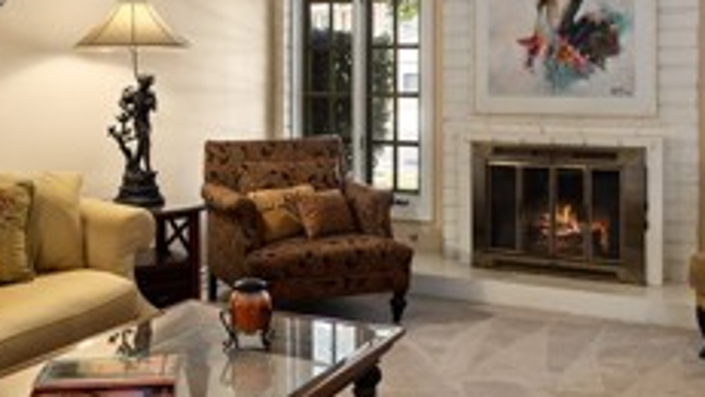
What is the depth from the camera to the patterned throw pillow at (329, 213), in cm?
480.5
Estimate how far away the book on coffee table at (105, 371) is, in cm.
231.1
